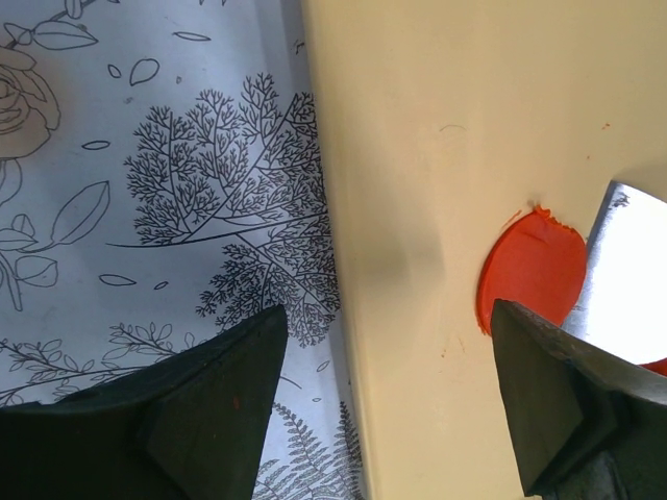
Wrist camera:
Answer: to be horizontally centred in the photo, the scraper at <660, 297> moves left.
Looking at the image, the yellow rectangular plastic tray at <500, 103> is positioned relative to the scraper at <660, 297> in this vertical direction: up.
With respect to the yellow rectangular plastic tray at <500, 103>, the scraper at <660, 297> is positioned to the right in the frame.
